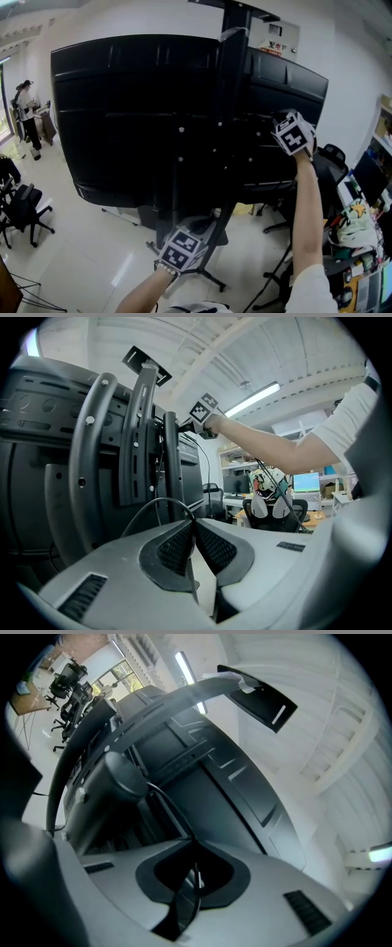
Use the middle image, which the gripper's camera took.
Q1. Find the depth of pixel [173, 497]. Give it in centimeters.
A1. I'd estimate 25.2 cm.

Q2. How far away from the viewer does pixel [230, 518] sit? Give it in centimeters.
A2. Maybe 162.2 cm.

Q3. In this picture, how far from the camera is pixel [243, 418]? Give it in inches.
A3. Around 100.0 in.

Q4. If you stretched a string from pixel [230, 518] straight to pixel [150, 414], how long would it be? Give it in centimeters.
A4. Around 195.4 cm, point to point.

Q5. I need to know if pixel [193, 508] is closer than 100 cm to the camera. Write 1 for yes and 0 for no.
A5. 1

